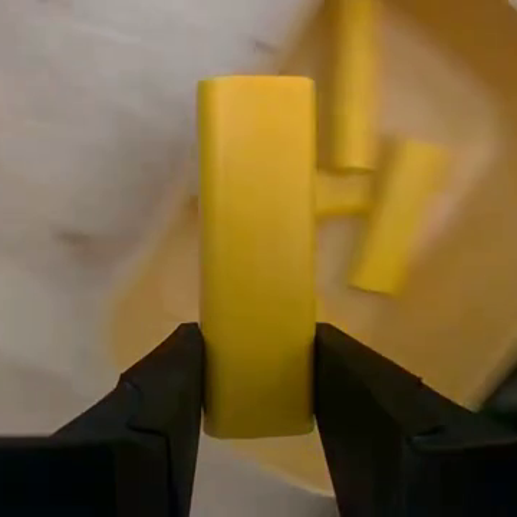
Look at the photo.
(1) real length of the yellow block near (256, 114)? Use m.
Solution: Approximately 0.075 m.
